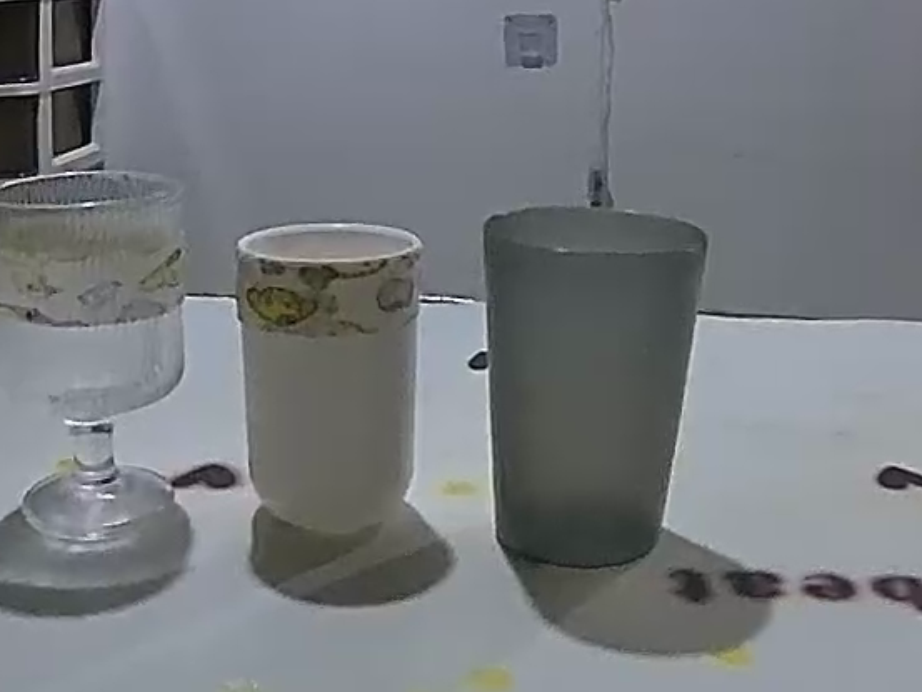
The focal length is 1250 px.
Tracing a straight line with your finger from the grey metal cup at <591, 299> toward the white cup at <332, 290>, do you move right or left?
left

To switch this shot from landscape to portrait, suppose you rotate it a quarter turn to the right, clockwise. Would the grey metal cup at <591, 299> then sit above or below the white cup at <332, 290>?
below

